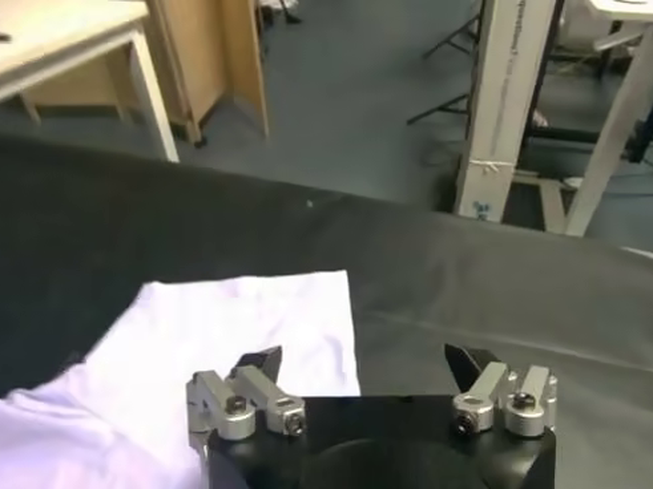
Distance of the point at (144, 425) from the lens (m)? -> 0.251 m
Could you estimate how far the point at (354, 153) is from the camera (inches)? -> 80.9 in
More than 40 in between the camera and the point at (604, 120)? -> Yes
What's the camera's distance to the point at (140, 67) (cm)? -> 106.7 cm
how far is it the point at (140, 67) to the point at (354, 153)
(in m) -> 1.144 m
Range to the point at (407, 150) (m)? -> 2.055 m
